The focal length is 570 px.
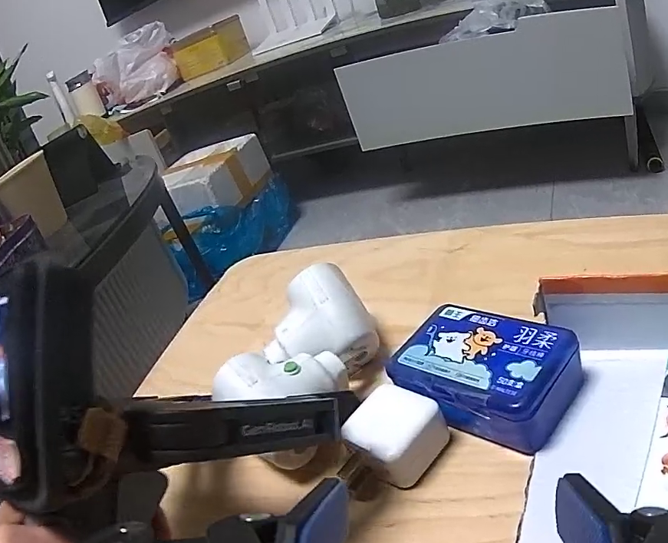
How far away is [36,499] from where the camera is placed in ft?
0.541

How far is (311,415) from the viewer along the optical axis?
0.216 metres

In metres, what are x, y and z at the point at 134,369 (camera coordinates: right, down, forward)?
(-0.256, 0.114, 0.690)

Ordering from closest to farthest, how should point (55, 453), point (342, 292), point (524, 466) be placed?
point (55, 453), point (524, 466), point (342, 292)

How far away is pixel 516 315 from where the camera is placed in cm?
33.4

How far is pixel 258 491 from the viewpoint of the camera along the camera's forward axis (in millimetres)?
293

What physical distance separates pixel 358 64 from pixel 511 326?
985 mm

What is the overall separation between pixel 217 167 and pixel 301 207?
1.135 feet

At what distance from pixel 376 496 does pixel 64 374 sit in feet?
0.525

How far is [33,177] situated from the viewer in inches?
27.25

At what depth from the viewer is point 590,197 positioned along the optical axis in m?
1.135

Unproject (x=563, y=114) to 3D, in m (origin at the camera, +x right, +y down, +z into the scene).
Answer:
(0.442, -0.325, 1.053)

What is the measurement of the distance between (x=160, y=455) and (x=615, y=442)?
19.6 cm

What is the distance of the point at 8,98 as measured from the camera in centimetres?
86.3

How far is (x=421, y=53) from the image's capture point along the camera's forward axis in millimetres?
1087

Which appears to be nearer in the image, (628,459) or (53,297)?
(53,297)

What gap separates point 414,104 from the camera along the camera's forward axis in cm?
115.7

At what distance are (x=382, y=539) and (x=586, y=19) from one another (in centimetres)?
100.7

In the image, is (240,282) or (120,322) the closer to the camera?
(240,282)

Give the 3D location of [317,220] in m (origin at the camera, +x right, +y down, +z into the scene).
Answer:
(-0.045, -0.133, 1.485)

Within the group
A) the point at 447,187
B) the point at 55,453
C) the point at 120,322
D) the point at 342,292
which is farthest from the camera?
the point at 447,187

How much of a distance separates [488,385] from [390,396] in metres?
0.051

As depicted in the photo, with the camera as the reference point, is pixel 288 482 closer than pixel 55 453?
No
